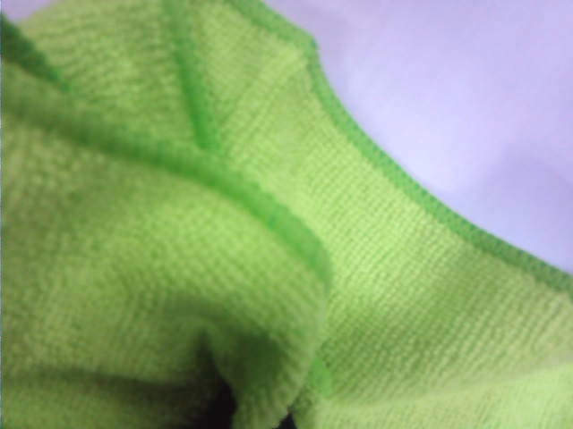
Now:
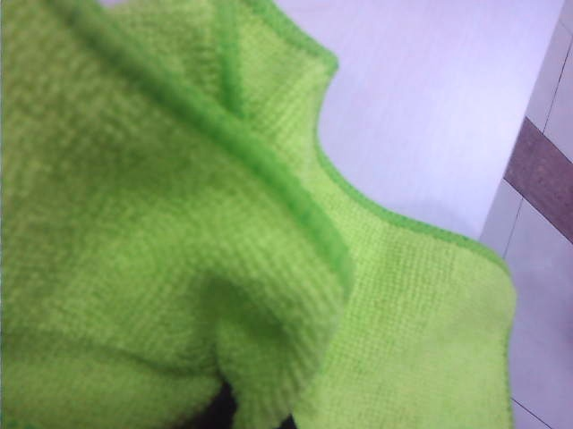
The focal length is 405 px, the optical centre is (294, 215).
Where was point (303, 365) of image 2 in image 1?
moved
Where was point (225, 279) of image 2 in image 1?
moved
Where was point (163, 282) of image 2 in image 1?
moved
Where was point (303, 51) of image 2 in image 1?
moved
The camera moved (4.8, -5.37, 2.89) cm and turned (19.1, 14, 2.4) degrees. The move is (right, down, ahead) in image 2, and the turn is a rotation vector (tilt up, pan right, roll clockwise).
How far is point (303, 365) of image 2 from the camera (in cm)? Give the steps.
Match in image 1: it moved, so can't triangulate
Depth by eye ≈ 8.8 cm
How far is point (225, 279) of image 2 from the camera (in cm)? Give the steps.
Match in image 1: it moved, so can't triangulate
Depth by eye ≈ 8.7 cm
